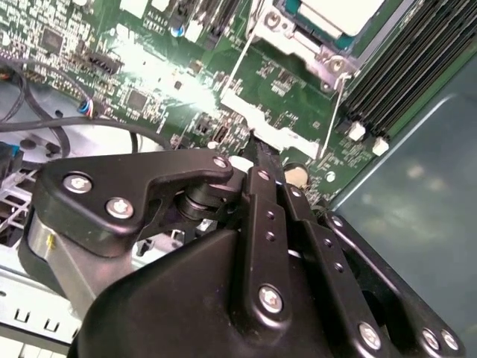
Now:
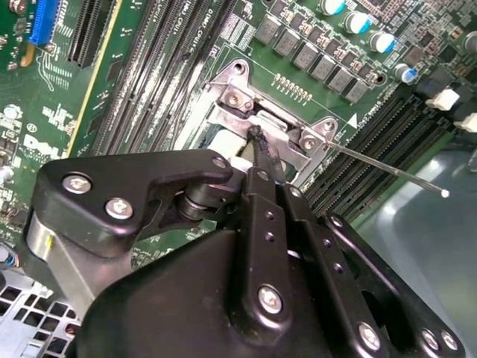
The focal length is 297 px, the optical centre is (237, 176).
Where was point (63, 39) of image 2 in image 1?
out of view
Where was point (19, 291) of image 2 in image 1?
hidden
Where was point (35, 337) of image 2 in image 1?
hidden
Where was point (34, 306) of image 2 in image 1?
hidden
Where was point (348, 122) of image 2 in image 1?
out of view
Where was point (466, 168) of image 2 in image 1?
out of view
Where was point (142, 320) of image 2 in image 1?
on the gripper
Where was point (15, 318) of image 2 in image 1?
hidden
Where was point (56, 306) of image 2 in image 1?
hidden
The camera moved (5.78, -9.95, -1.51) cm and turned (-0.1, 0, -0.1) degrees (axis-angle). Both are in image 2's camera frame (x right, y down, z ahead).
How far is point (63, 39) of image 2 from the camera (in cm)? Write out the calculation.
In image 1: out of view, so can't triangulate
Depth ≈ 14.0 cm
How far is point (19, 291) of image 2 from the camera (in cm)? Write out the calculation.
In image 1: hidden, so can't triangulate
Depth ≈ 25.0 cm
